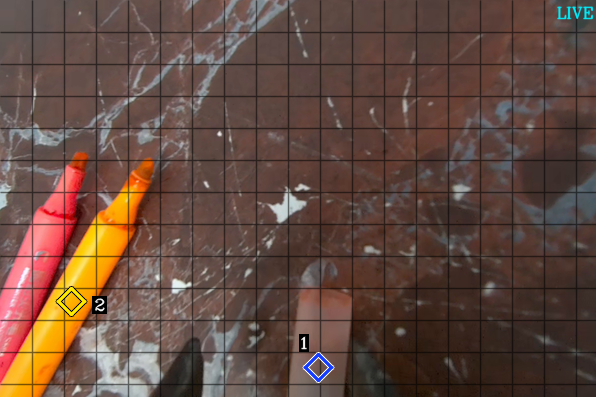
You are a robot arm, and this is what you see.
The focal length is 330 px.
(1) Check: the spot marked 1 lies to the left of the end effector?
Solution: no
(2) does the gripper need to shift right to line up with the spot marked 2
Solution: no
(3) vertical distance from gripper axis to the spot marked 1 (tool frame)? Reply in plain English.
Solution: Shift 0.004 metres down to line up.
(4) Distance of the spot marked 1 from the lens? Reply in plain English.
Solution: It's about 0.096 metres away.
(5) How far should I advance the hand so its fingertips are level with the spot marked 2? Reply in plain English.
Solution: About 0.031 metres, forward only.
